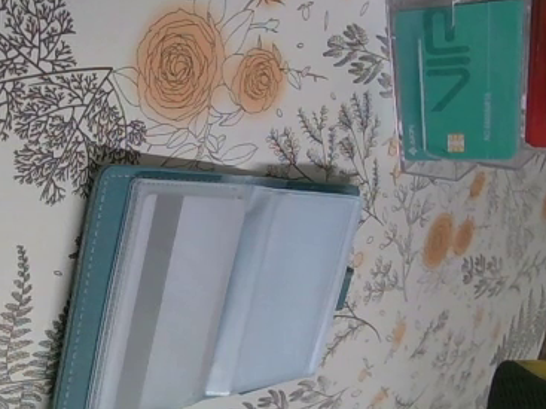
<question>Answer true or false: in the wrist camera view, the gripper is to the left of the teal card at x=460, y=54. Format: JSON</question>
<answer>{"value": "true"}</answer>
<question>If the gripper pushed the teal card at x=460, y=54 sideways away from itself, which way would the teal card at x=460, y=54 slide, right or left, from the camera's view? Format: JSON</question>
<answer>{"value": "right"}</answer>
